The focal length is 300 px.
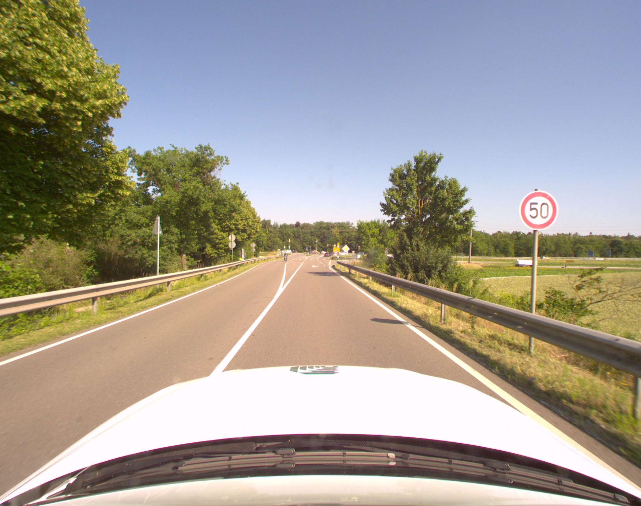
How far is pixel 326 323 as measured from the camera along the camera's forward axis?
6581 mm

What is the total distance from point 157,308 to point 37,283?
2.91 meters

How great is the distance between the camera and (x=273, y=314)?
24.9 ft

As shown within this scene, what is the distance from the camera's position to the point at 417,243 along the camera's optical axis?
17.1 metres

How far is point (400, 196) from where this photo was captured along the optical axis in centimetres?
1716

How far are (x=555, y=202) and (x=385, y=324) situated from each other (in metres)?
3.64

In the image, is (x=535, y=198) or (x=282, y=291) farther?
(x=282, y=291)

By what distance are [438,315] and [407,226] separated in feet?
34.8

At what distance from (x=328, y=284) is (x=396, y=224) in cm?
623

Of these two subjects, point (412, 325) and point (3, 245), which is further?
point (3, 245)

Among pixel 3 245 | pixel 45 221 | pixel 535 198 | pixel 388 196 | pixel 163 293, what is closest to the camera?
pixel 535 198

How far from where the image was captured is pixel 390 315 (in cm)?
732

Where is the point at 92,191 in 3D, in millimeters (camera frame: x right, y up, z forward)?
(-7169, 1892, 9110)

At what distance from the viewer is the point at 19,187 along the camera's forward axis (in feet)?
24.0

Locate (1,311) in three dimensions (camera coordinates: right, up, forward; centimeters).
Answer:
(-537, -98, 481)

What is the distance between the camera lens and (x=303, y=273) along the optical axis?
899 inches

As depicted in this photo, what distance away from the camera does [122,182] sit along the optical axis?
1048 centimetres

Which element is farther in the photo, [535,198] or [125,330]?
[125,330]

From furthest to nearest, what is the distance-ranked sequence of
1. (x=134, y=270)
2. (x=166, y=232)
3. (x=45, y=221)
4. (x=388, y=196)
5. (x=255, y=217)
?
1. (x=255, y=217)
2. (x=134, y=270)
3. (x=166, y=232)
4. (x=388, y=196)
5. (x=45, y=221)

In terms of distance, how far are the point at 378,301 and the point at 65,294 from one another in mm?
8072

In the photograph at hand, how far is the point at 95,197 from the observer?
8669 millimetres

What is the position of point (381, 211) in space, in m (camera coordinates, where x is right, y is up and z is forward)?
(3.78, 2.55, 18.55)

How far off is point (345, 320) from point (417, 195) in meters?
13.1
